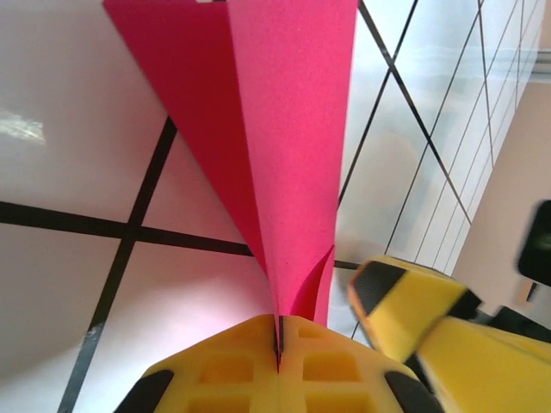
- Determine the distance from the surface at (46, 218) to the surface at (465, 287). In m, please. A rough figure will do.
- From the surface at (46, 218) to the surface at (465, 287) it is 0.18 m.
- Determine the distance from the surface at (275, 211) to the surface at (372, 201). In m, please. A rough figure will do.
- From the surface at (275, 211) to the surface at (372, 201) it is 0.10 m.
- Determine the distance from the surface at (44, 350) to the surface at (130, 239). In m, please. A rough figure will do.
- From the surface at (44, 350) to the surface at (130, 239) it is 0.03 m.
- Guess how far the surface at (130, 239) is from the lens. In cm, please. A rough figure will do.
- The distance from the camera to the surface at (130, 239) is 8 cm.
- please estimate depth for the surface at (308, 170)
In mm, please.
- The distance from the camera to the surface at (308, 170) is 125 mm.
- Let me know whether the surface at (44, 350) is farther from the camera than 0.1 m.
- no
